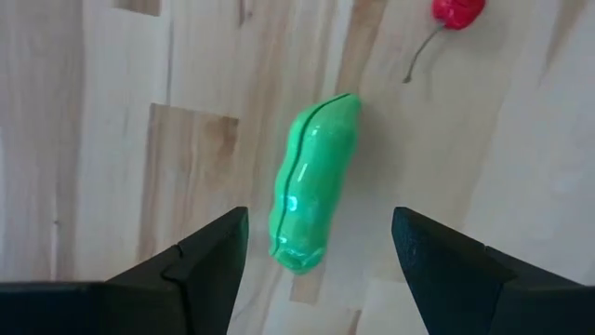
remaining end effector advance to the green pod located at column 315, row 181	2.7 centimetres
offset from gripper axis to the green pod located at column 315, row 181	0.3 centimetres to the left / 0.5 centimetres up
